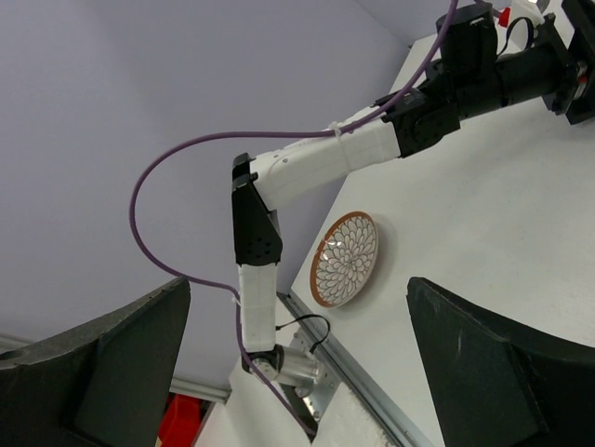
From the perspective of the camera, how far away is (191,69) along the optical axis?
2.589 ft

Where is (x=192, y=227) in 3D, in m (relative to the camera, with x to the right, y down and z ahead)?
(-0.258, 0.004, 0.865)

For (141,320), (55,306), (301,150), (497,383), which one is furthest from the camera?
(55,306)

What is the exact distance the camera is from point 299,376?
657 millimetres

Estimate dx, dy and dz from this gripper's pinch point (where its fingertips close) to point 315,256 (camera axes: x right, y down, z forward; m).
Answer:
(0.033, 0.044, 0.668)

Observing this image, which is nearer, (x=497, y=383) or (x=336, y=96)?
(x=497, y=383)

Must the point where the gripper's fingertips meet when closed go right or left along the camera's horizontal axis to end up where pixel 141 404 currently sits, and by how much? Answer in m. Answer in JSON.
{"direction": "left", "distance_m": 0.043}

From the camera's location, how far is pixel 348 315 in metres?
0.689

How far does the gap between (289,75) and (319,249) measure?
0.415 metres

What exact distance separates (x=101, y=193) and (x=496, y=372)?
851mm

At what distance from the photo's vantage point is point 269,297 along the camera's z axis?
541mm

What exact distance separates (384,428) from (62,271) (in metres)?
0.717

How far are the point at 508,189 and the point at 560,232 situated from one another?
0.337 ft

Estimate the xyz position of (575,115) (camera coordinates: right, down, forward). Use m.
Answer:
(0.335, -0.134, 0.441)

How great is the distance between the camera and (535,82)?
15.76 inches

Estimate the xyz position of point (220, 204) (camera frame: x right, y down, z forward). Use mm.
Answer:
(-194, -52, 876)

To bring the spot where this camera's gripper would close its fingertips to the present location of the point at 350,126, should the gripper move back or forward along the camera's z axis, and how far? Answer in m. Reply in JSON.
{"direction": "forward", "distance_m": 0.271}

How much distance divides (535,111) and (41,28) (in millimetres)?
870

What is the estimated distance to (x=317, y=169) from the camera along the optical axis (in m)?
0.438

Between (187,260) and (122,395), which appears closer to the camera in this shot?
(122,395)

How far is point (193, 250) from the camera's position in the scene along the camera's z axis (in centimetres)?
87.7

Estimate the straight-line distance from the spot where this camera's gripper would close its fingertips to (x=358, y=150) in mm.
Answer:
309

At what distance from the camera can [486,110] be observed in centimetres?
41.9

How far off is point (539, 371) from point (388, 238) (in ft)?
2.053

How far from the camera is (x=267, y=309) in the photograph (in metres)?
0.554

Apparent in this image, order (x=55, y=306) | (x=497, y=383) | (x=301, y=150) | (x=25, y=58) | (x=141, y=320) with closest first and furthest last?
(x=497, y=383) < (x=141, y=320) < (x=301, y=150) < (x=25, y=58) < (x=55, y=306)

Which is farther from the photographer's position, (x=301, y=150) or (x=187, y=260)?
(x=187, y=260)
